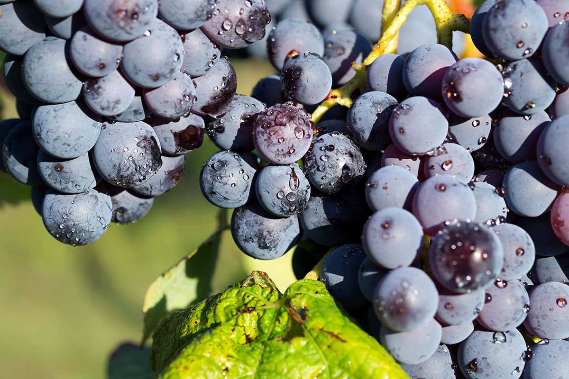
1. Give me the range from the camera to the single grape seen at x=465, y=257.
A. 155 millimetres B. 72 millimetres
A.
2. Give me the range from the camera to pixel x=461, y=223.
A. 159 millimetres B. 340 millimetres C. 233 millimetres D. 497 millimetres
A.
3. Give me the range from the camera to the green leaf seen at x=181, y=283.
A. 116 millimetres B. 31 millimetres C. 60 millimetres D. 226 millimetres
D.
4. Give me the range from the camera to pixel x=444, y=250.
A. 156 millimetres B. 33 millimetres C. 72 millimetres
A.
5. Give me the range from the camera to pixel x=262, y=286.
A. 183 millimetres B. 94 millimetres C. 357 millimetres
A.
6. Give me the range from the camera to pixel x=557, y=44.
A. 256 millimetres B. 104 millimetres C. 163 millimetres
C.
